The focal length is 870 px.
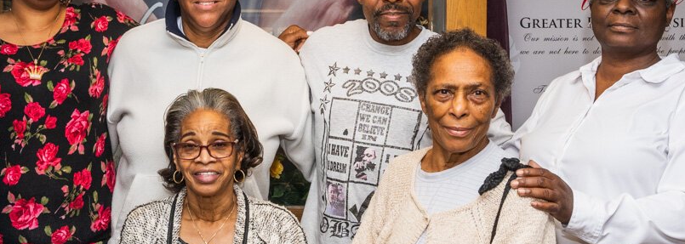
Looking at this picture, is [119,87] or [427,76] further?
[119,87]

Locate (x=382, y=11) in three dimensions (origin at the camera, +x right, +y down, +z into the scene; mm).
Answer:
(119, -335, 2657)

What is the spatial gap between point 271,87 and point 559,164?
0.92 m

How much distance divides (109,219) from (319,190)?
661 millimetres

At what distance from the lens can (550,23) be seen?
3845mm

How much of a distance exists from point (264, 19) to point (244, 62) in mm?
1075

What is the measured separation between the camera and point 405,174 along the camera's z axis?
7.13 ft

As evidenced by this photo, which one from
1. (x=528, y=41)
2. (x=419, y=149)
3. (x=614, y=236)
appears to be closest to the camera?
(x=614, y=236)

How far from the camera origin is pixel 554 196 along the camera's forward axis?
1.97 metres

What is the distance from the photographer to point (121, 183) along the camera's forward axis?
270cm

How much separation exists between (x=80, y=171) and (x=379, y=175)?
89 cm

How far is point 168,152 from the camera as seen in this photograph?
2.35 metres

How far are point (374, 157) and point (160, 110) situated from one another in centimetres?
66

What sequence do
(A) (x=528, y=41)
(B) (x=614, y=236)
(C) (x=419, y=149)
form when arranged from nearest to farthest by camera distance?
(B) (x=614, y=236) < (C) (x=419, y=149) < (A) (x=528, y=41)

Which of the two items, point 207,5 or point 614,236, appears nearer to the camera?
point 614,236

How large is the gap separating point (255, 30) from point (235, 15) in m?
0.10

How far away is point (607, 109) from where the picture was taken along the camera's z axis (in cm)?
221

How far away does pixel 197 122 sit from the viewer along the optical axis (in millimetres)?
2268

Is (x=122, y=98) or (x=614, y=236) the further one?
(x=122, y=98)

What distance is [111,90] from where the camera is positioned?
267 cm

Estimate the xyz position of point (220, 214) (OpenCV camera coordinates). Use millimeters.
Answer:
(-325, 247, 2317)

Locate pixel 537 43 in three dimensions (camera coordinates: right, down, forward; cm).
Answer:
(84, -34, 385)

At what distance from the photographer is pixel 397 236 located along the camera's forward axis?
2.08 m
